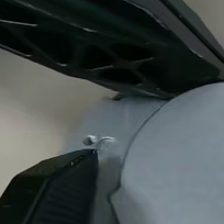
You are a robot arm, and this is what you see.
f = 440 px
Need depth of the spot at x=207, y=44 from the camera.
The spot at x=207, y=44 lies at roughly 110 millimetres from the camera.
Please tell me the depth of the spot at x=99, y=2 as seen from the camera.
The camera sees the spot at x=99, y=2 at a depth of 97 millimetres.
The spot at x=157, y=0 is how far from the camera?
Looking through the camera, the spot at x=157, y=0 is about 104 millimetres away.
